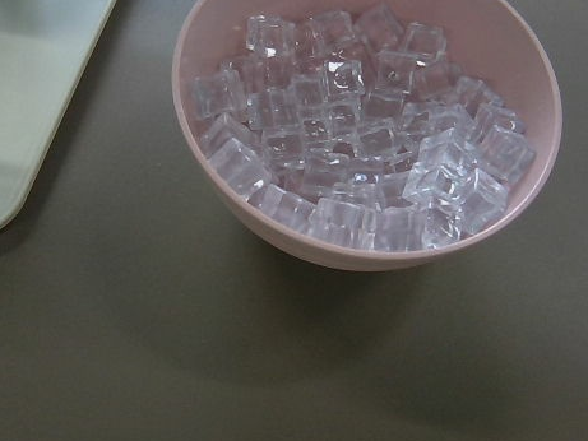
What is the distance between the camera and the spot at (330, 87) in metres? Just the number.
0.334
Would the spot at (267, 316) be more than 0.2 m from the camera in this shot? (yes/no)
Yes
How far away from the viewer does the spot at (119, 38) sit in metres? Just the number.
0.403
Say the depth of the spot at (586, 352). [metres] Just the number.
0.347
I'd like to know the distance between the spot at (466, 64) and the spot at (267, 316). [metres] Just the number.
0.184
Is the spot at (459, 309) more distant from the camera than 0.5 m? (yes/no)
No
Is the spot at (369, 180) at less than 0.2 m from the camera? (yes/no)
No
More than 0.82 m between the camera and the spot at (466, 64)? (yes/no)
No
